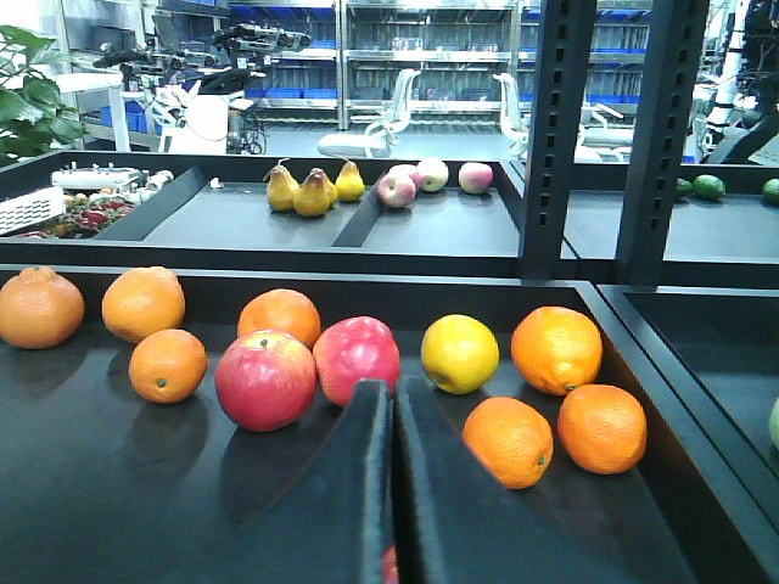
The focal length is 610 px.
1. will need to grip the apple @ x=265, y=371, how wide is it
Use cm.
9.1 cm
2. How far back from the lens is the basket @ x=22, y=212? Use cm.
113.3 cm
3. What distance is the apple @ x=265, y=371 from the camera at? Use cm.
54.9 cm
